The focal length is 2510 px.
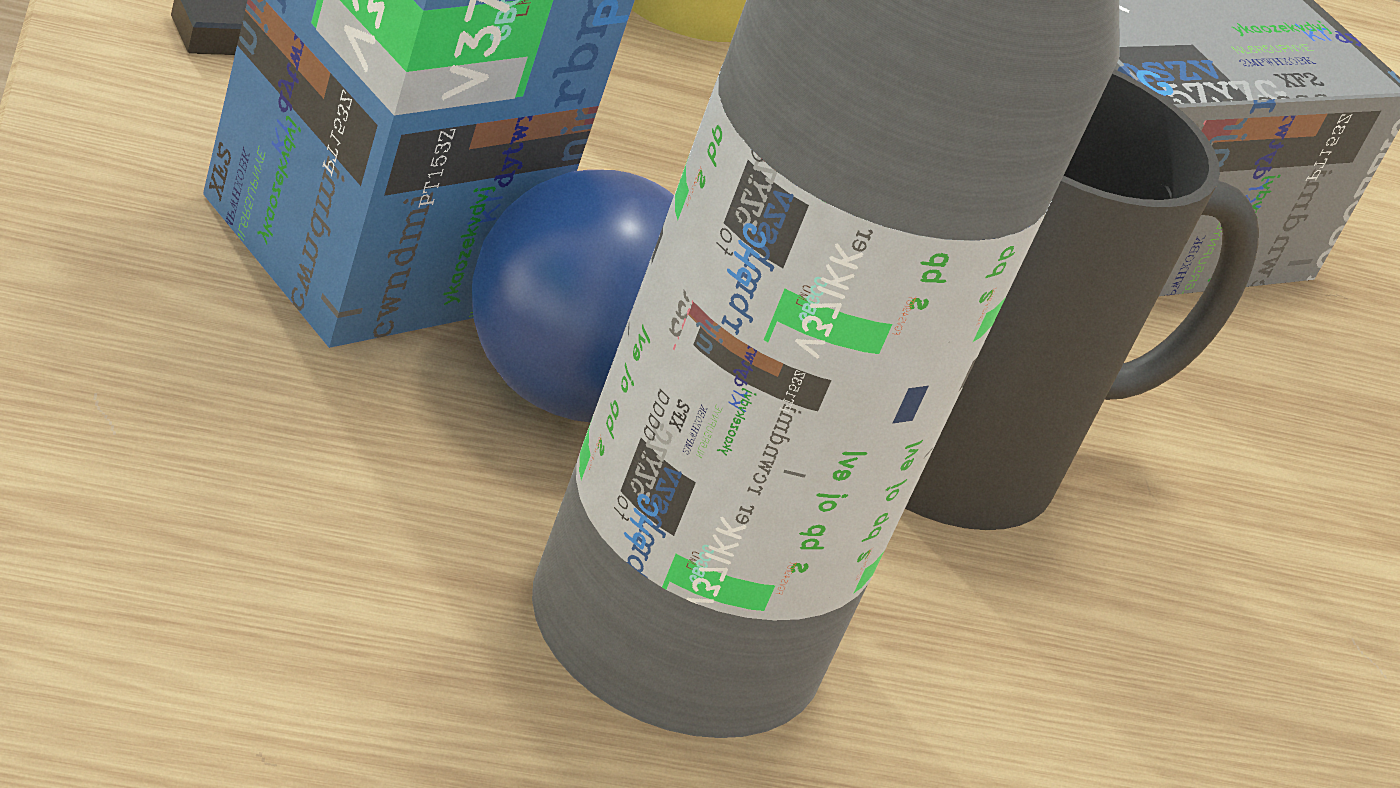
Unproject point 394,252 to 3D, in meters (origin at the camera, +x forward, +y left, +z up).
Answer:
(0.656, 0.080, 0.037)

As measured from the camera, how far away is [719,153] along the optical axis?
0.524 m

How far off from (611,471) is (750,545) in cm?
3.8

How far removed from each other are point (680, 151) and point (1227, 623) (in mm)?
231

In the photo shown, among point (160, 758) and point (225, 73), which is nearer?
point (160, 758)

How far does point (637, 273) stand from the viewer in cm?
63.2

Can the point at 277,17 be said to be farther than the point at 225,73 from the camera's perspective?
No

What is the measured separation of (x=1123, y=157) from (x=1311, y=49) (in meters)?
0.158

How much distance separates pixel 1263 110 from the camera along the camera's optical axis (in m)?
0.777

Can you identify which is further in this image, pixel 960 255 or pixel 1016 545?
pixel 1016 545

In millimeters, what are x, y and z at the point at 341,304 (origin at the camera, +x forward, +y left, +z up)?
(657, 94, 23)

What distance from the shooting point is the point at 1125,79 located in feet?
2.226

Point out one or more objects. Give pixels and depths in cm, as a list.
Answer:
- ball (565,283): 63.1 cm

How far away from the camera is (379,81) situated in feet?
2.045

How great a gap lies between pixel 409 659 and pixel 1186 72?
328 mm

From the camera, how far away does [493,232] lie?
0.652m

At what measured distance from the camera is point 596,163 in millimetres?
777

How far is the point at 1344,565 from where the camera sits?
73.3 cm
